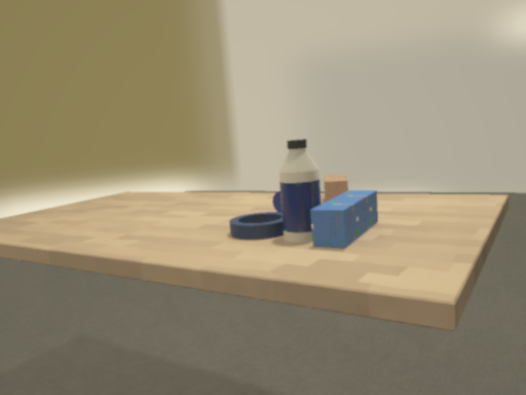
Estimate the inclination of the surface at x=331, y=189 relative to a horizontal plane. Approximately 90 degrees
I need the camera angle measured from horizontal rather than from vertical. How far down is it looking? Approximately 9 degrees
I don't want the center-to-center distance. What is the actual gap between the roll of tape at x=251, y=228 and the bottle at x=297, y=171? Approximately 6 mm
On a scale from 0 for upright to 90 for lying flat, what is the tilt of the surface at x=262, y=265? Approximately 90 degrees
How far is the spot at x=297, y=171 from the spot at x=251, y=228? Approximately 125 mm
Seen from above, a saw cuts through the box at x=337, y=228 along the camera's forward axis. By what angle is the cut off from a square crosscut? Approximately 60 degrees
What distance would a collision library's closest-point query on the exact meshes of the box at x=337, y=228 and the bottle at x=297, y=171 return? Approximately 5 mm
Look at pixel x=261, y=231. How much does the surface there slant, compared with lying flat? Approximately 90 degrees
